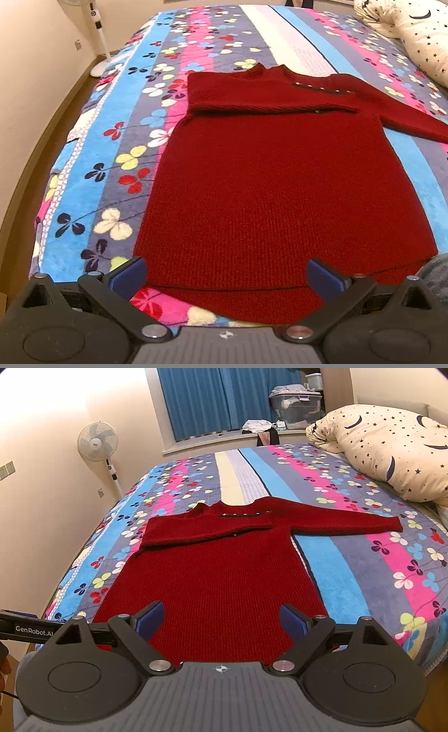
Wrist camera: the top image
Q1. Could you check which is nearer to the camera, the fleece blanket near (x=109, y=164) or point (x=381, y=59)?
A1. The fleece blanket near (x=109, y=164)

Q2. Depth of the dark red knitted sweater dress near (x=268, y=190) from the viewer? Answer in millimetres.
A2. 408 millimetres

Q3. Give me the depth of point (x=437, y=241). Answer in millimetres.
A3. 333 millimetres

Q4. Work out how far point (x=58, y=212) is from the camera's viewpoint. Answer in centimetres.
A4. 40.1 centimetres

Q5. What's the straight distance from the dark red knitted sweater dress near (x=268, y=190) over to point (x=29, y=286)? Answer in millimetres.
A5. 373 millimetres

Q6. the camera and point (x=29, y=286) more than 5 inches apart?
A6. No

